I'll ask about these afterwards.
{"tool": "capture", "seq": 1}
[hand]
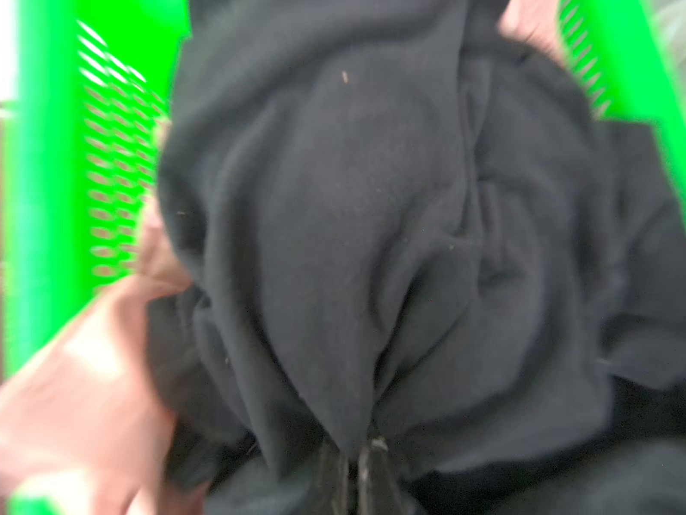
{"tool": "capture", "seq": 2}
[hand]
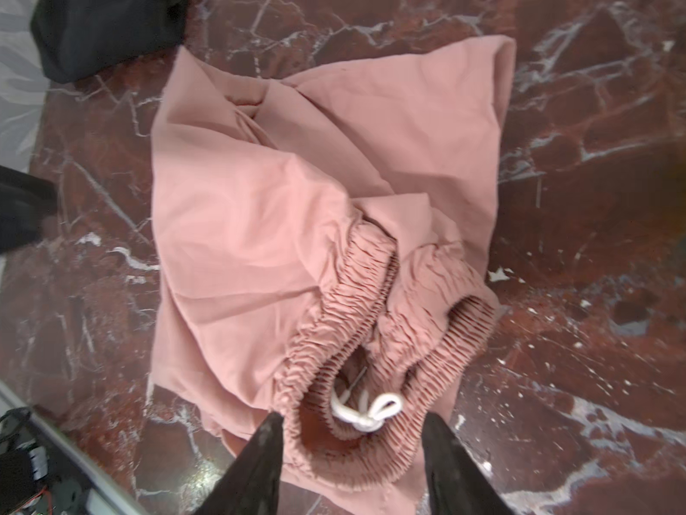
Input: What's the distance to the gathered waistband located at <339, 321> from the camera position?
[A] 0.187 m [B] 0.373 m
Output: [A]
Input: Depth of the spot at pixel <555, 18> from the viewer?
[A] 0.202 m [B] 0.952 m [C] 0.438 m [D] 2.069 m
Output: [A]
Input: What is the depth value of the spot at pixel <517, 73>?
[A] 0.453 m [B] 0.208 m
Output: [B]
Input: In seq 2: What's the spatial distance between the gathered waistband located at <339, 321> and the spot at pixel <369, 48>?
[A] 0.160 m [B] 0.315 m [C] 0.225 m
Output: [C]
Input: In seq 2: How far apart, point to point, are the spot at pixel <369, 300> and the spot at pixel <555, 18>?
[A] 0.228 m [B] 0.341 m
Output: [A]
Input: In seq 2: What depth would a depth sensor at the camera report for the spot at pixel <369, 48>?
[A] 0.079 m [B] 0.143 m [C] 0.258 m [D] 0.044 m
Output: [C]
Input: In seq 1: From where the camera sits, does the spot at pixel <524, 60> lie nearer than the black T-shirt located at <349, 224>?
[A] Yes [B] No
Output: [B]
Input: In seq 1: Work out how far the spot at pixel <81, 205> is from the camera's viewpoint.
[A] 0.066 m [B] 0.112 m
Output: [B]
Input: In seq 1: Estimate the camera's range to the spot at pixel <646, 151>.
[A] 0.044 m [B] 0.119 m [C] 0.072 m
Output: [B]
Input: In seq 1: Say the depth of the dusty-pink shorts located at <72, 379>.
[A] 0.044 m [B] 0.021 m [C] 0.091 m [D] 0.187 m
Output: [C]
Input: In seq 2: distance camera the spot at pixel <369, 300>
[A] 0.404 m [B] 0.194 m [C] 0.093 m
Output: [B]
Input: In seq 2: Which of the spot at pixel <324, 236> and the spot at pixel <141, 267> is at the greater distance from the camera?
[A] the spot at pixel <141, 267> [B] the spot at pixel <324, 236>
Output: [A]
